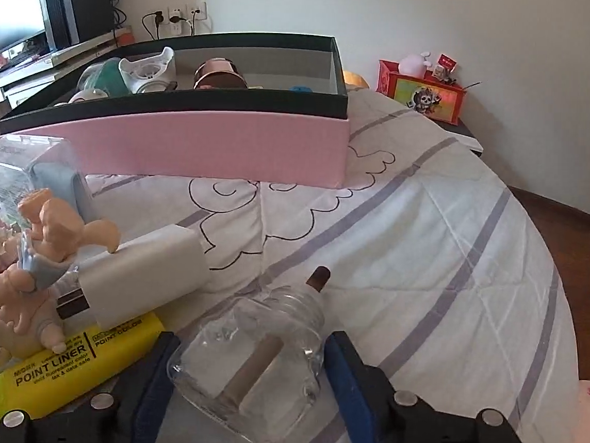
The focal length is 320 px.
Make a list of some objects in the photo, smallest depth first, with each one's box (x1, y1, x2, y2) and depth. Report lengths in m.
- clear plastic container: [168, 284, 324, 443]; 0.101 m
- white plastic object: [78, 225, 210, 329]; 0.114 m
- pink box: [19, 110, 350, 188]; 0.177 m
- white plastic object: [69, 88, 108, 103]; 0.215 m
- white plastic object: [119, 46, 176, 93]; 0.261 m
- clear plastic container: [77, 58, 130, 97]; 0.261 m
- white plastic object: [398, 54, 429, 78]; 0.925 m
- red toy box: [377, 60, 466, 125]; 0.950 m

